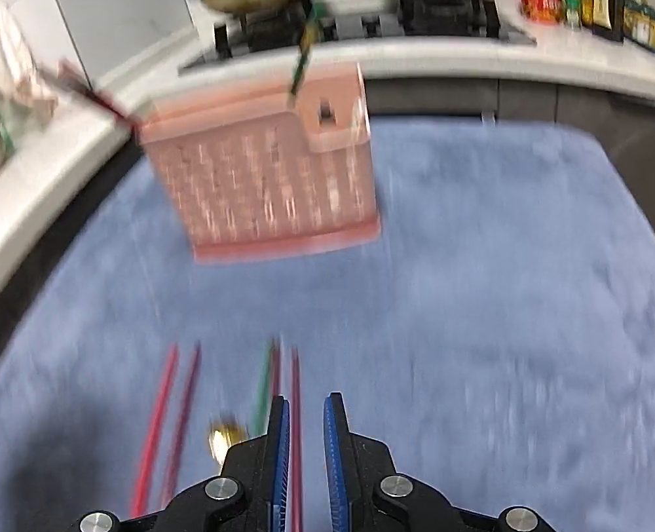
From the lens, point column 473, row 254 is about 34.4cm away.
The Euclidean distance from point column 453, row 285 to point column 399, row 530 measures 27.5cm.
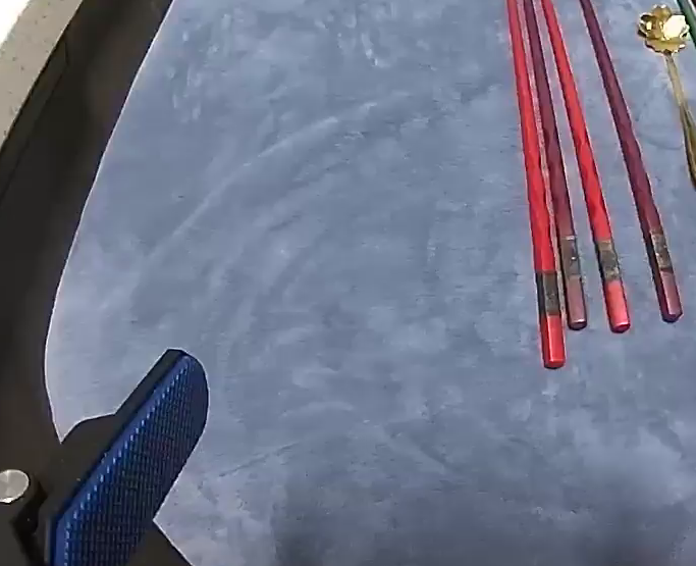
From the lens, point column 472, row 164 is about 28.7cm away.
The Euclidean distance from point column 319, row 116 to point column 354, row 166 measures 3.9cm.
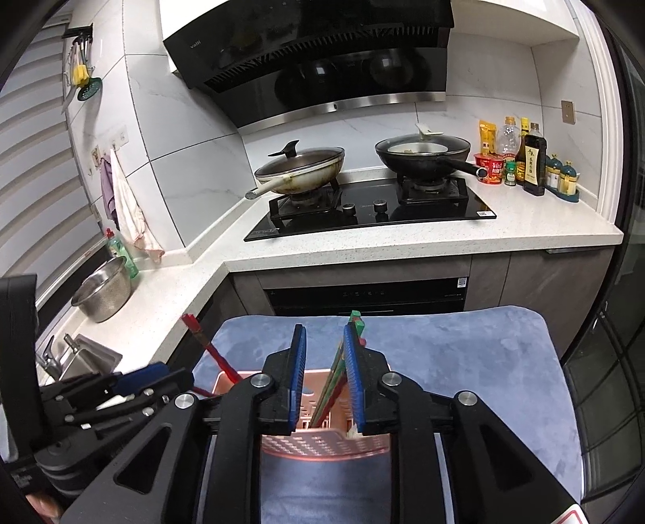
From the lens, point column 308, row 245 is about 64.6cm away.
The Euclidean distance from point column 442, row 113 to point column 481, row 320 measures 88.3cm.
